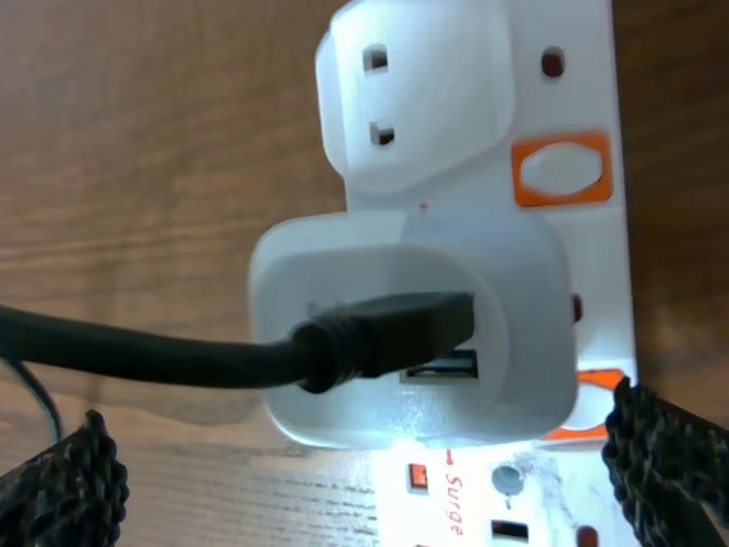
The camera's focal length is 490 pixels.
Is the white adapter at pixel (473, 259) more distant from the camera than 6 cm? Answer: yes
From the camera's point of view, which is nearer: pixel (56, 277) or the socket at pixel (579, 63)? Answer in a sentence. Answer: Between pixel (56, 277) and the socket at pixel (579, 63), the one that comes first in depth is the socket at pixel (579, 63).
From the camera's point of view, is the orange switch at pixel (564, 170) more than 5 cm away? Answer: yes
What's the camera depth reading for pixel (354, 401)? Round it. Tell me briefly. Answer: The camera depth at pixel (354, 401) is 10 cm.
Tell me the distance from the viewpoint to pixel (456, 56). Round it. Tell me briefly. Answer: The distance from the camera to pixel (456, 56) is 11 cm.
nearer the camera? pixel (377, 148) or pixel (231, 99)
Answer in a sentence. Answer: Comparing pixel (377, 148) and pixel (231, 99), the smaller distance from the camera belongs to pixel (377, 148).
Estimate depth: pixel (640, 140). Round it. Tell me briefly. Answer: Pixel (640, 140) sits 13 cm from the camera.
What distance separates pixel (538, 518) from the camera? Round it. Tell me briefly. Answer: Pixel (538, 518) lies at roughly 12 cm from the camera.
